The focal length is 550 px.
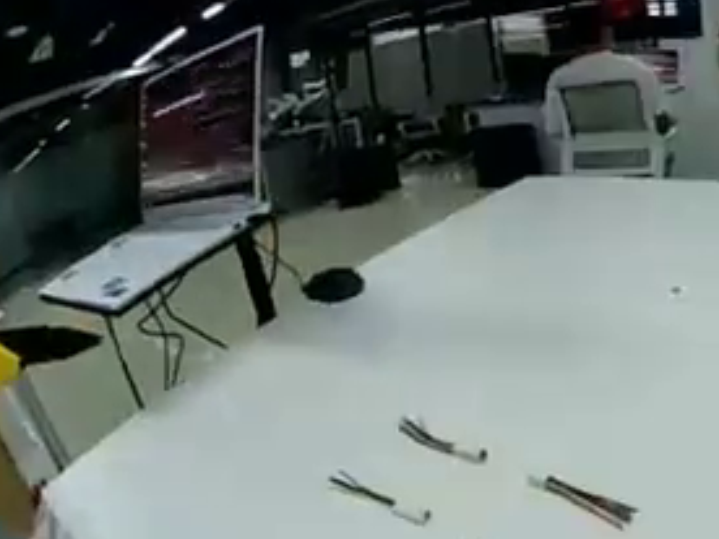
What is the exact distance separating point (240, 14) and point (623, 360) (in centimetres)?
619.9

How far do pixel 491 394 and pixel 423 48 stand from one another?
17.702 feet

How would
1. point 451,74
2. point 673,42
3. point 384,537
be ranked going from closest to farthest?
point 384,537, point 673,42, point 451,74

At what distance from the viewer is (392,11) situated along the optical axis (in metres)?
5.332

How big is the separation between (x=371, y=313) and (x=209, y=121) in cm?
37.7

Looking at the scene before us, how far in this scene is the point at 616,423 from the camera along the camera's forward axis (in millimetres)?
379

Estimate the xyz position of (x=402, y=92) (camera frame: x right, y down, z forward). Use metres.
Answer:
(0.352, -1.819, 5.493)

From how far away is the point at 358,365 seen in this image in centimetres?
58.2

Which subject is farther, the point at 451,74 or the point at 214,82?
the point at 451,74

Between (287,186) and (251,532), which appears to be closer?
(251,532)

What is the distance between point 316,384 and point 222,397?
0.385 feet

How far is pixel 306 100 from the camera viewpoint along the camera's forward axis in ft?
17.900

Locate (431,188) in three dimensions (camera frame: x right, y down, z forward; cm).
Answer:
(63.0, -73.6, 498.1)

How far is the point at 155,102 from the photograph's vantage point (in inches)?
35.05

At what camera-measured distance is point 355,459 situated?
43.2cm

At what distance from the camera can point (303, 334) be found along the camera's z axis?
2.301ft

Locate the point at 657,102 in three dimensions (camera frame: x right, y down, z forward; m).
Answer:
(1.314, -0.827, 2.211)

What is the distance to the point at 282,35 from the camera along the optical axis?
220.96 inches

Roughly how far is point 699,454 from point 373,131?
17.381 feet

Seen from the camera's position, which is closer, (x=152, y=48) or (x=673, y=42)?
(x=673, y=42)

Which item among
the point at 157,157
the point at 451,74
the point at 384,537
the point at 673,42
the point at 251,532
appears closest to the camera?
the point at 384,537

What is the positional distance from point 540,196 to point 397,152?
14.696 feet

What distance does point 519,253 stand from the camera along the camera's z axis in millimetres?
791
